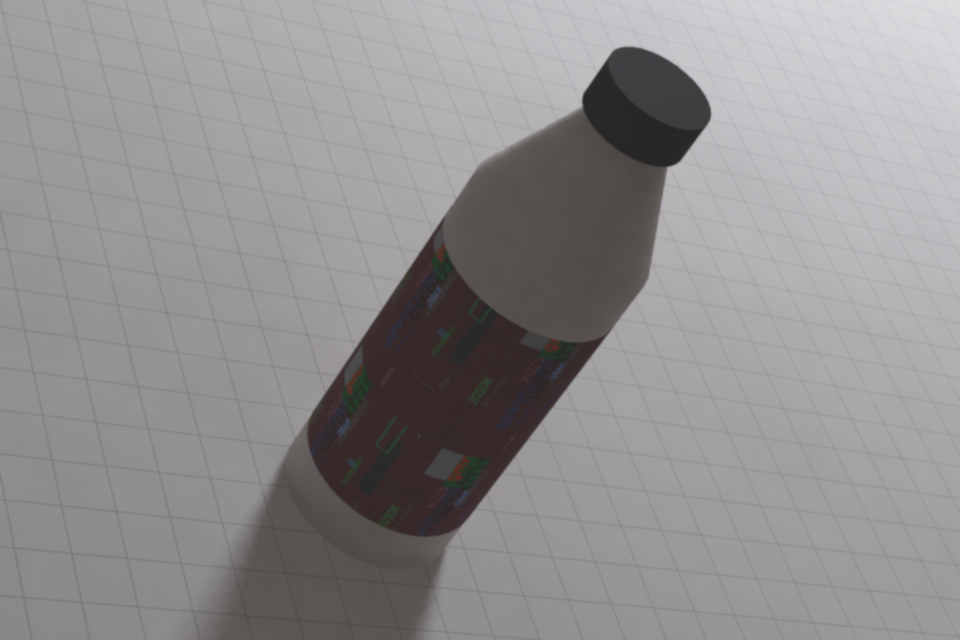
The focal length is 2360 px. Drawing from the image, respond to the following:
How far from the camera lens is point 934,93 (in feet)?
3.45

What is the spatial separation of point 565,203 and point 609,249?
1.7cm

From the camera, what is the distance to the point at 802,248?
90.1cm

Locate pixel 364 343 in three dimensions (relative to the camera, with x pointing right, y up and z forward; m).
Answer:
(-0.032, -0.006, 0.646)

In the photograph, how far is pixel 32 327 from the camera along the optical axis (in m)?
0.66

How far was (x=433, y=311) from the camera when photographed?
0.62 m

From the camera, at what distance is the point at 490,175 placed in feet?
1.99

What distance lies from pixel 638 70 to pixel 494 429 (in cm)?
10.6

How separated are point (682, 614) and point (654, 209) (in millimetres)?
164

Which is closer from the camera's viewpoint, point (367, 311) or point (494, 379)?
point (494, 379)

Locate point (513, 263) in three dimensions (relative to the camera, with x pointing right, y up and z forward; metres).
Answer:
(0.008, 0.014, 0.597)

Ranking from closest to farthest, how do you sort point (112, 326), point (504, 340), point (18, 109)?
1. point (504, 340)
2. point (112, 326)
3. point (18, 109)

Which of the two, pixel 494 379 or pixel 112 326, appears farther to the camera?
pixel 112 326

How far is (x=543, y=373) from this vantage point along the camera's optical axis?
61.8 cm

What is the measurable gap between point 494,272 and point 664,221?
27.4 cm

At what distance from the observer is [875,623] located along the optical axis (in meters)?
0.76

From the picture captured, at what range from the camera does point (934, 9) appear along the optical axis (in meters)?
1.12

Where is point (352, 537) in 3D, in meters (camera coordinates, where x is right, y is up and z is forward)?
(-0.035, -0.060, 0.657)

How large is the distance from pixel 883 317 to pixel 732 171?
0.08 meters

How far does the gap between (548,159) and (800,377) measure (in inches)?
10.56

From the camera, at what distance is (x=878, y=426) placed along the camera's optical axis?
2.759 ft

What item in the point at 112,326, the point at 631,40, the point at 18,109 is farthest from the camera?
the point at 631,40
